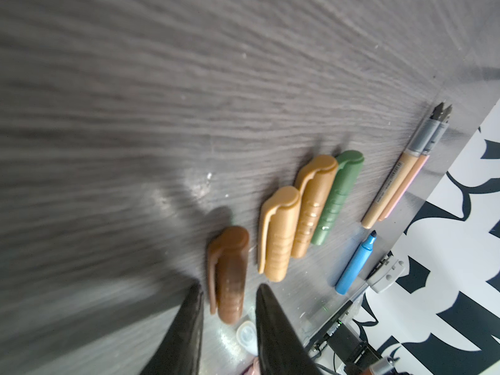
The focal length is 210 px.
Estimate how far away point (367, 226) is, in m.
0.223
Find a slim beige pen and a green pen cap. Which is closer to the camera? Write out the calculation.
Slim beige pen: pixel (425, 131), depth ≈ 18.1 cm
Green pen cap: pixel (350, 158), depth ≈ 10.9 cm
Compare the depths: 10.9 < 18.1
Closer to the camera: green pen cap
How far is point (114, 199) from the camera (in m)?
0.053
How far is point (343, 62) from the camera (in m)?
0.081
